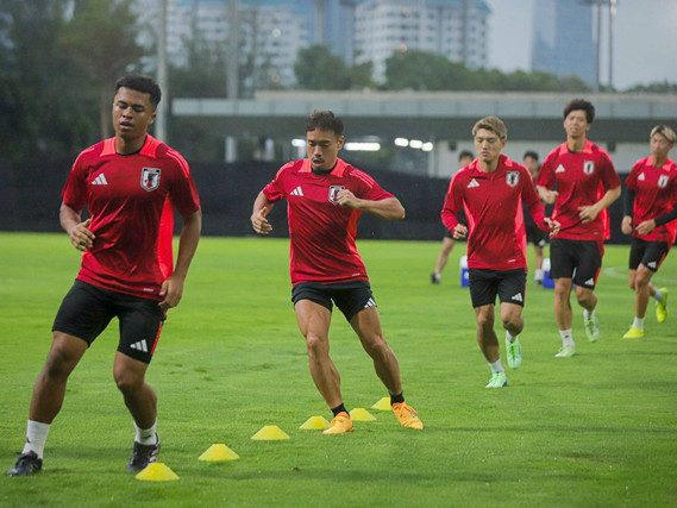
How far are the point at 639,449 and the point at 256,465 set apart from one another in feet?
8.30

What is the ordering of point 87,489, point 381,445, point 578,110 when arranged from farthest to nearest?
1. point 578,110
2. point 381,445
3. point 87,489

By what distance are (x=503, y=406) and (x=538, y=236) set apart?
2702 cm

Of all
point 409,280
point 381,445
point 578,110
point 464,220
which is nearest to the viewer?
point 381,445

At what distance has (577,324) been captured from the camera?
30319 mm

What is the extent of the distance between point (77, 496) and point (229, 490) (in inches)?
31.0

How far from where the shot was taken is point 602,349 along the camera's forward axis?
2480 centimetres

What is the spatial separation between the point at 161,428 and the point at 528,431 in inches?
92.8

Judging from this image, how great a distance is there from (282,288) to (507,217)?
70.3 feet

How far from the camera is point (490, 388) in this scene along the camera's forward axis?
1899cm

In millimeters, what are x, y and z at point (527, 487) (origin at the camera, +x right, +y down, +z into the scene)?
(959, 1182, 12026)

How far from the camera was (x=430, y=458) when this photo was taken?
44.0 feet

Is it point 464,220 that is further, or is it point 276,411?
point 464,220

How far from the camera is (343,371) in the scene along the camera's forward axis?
20.9 metres

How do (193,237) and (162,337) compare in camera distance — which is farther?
(162,337)

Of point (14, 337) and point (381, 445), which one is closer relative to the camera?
point (381, 445)

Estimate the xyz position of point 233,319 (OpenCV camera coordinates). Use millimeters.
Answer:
(-1327, 830, 30075)

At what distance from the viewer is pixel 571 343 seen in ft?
77.5

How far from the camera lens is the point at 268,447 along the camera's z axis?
13890 millimetres

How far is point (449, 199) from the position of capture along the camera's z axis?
19611mm

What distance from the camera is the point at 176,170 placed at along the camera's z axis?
12490mm

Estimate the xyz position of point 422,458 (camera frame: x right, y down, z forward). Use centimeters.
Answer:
(48, 116, 1343)

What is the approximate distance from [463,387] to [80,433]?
5168 mm
